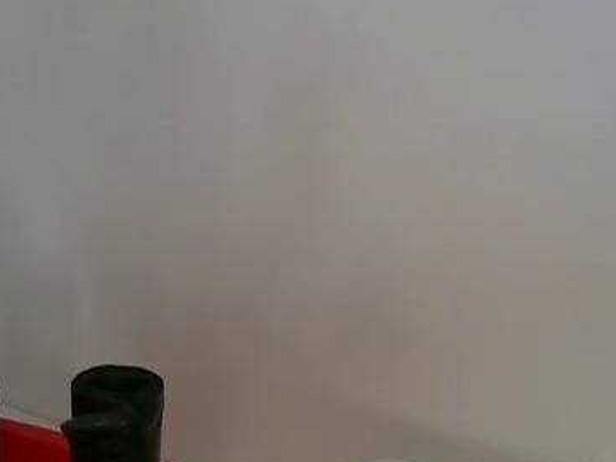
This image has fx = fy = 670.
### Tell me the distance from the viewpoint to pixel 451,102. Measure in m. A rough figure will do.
~0.41 meters

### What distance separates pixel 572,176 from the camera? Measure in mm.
~396 millimeters

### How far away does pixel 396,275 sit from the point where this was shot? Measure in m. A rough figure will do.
~0.44 meters

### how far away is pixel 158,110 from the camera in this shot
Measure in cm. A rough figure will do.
~46 centimeters

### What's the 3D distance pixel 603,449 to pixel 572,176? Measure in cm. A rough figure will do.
~19 centimeters

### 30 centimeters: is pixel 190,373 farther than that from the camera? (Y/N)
Y

